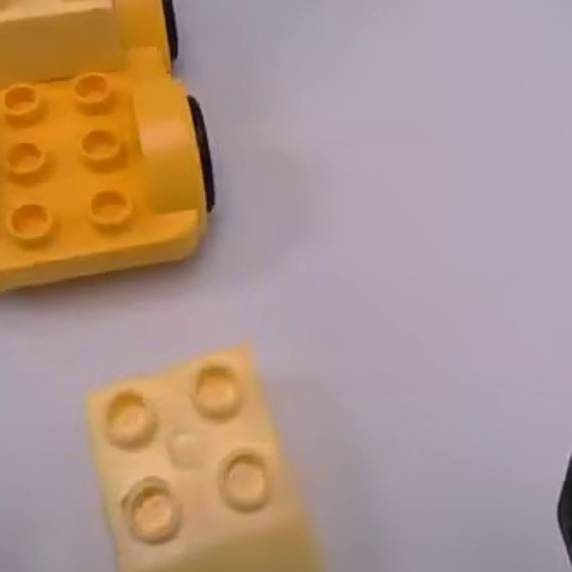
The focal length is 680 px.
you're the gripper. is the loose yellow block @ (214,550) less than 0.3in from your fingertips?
no
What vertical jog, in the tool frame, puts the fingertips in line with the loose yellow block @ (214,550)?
down: 0.8in
